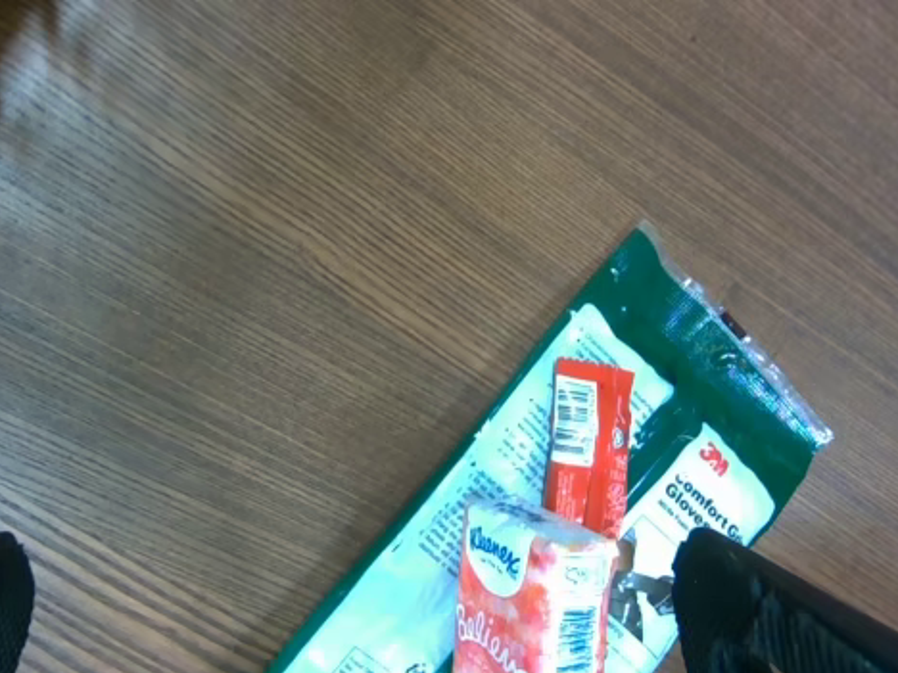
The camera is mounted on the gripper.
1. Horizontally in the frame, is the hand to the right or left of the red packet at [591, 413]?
Left.
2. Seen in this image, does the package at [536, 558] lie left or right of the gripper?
Right.
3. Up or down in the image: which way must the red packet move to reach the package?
Down.
